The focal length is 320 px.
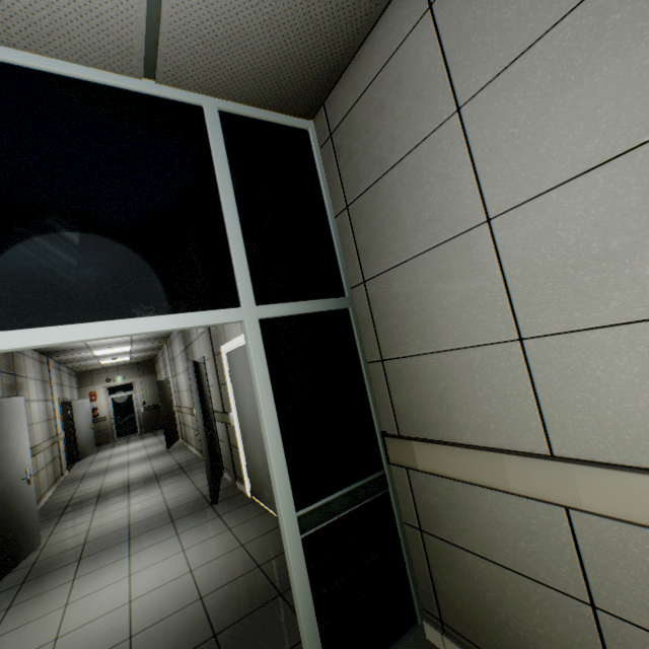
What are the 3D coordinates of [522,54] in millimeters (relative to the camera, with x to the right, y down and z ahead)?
(688, -939, 1127)

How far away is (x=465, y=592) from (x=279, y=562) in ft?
6.17

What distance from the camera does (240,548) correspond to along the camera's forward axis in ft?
10.8

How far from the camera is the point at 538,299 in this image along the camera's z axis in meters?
1.18

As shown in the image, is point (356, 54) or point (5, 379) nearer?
point (356, 54)

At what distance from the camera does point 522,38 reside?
1.12m

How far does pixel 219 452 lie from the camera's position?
5898 millimetres

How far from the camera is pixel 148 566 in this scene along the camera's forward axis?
332cm

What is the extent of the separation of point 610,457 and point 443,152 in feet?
4.31

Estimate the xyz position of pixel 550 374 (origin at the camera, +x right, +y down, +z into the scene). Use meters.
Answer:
(0.82, 0.18, 1.18)

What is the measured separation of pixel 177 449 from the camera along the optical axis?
9297 millimetres

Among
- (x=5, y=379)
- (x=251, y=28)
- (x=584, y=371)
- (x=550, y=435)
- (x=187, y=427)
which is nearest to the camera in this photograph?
(x=584, y=371)

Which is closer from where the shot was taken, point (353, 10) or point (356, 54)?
point (353, 10)

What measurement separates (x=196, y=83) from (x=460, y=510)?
260cm

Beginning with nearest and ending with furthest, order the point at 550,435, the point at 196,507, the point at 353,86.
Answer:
the point at 550,435
the point at 353,86
the point at 196,507

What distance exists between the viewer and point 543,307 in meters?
1.17

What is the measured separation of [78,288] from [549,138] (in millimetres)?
1888

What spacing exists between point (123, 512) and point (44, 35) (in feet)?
19.4

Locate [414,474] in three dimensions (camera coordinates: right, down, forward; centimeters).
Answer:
(51, 84, 183)

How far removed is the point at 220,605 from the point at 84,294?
8.48 feet

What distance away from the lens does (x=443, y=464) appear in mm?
1589

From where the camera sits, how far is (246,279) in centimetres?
175

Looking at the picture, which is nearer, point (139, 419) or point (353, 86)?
point (353, 86)
